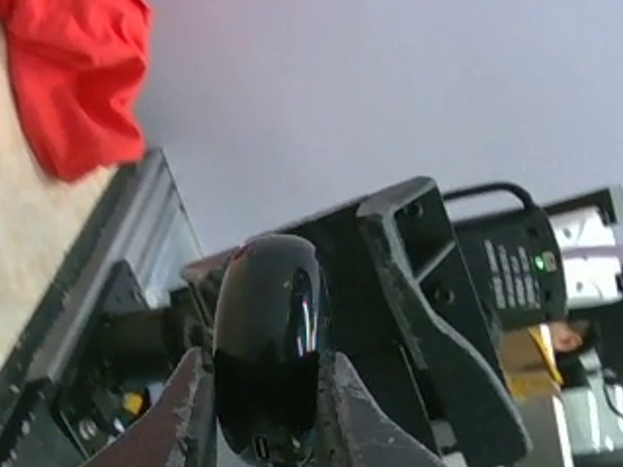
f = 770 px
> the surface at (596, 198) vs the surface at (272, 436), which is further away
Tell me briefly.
Farther: the surface at (596, 198)
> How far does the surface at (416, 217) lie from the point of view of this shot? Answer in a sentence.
I'd estimate 249 mm.
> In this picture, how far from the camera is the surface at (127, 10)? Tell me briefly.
Maybe 588 mm.
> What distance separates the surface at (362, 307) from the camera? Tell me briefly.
Roughly 260 mm from the viewpoint.
